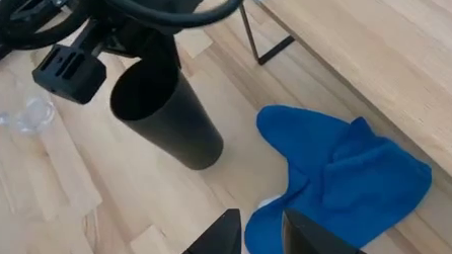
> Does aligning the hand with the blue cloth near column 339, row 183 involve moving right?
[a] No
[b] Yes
b
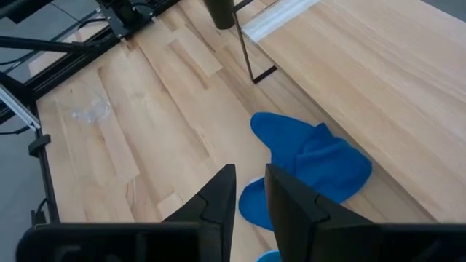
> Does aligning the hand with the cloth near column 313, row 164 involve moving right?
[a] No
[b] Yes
b
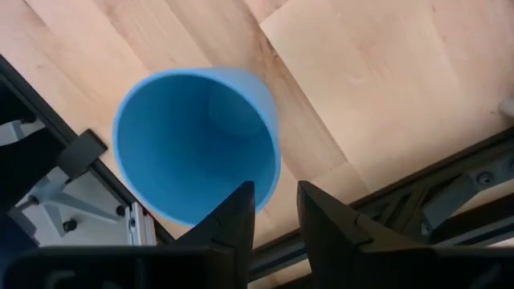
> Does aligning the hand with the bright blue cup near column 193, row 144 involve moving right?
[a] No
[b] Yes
a
